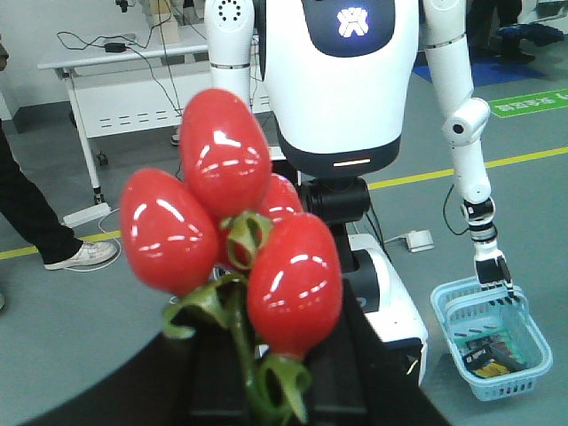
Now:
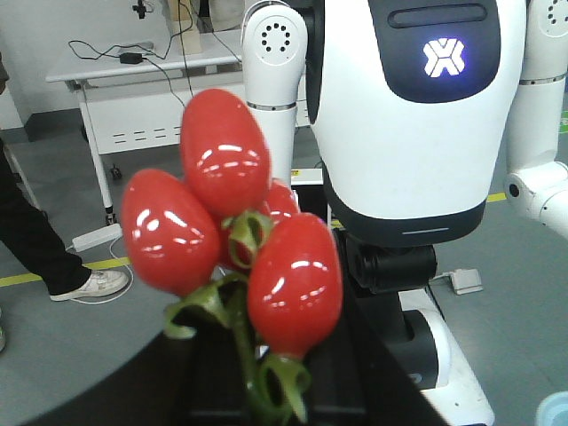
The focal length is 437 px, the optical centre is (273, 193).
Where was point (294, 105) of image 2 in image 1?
[247, 65]
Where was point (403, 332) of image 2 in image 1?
[350, 265]
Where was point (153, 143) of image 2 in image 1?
[137, 127]
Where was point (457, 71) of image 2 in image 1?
[363, 32]
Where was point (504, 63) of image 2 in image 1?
[399, 25]
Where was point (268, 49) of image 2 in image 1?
[224, 19]
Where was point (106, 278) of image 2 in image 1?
[97, 248]
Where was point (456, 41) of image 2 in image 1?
[361, 9]
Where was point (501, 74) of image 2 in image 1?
[398, 33]
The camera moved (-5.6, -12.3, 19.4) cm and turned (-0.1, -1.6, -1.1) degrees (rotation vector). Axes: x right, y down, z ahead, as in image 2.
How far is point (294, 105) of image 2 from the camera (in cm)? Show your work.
Same point in image 1: (247, 65)
Lens distortion: small
Corrected for the turn = (247, 65) rotated by (0.1, 1.6, 1.1) degrees = (262, 64)
Disparity in y = 64 − 105 = -41 px
Pixels from centre = 64 − 193 = -129 px
Depth = (focal length × move down − pixels from centre × move ahead) / disparity = (437 × (-12.3) − (-129) × 19.4) / (-41) = (-5375.1 − (-2502.6)) / (-41) = -2872.5 / (-41) = 70.1 cm
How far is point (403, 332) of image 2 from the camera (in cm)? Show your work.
Same point in image 1: (350, 265)
Lens distortion: small
Corrected for the turn = (350, 265) rotated by (0.1, 1.6, 1.1) degrees = (361, 266)
Disparity in y = 266 − 332 = -66 px
Pixels from centre = 266 − 193 = 73 px
Depth = (focal length × move down − pixels from centre × move ahead) / disparity = (437 × (-12.3) − 73 × 19.4) / (-66) = (-5375.1 − 1416.2) / (-66) = -6791.3 / (-66) = 102.9 cm
